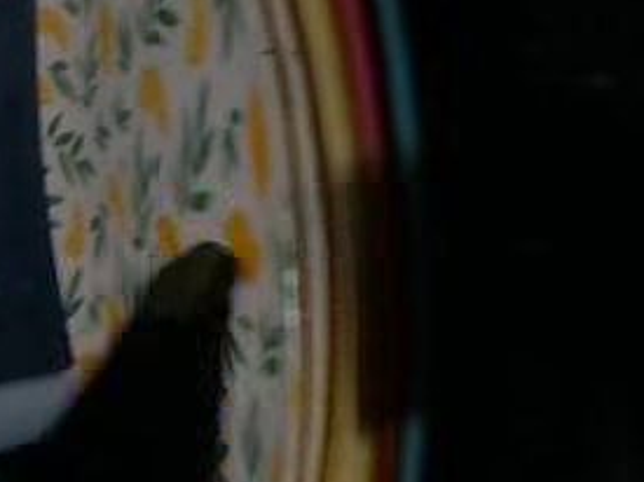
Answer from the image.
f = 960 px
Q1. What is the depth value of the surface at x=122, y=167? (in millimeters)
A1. It's about 206 millimeters away.

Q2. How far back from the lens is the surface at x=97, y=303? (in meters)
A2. It's 0.238 meters away.

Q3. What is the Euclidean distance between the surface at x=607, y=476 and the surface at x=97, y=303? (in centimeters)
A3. Roughly 17.7 centimeters in a straight line.

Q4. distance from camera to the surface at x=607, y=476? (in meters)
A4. About 0.079 meters from the camera.

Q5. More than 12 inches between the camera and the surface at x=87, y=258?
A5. nope

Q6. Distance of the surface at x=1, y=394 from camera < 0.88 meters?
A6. yep

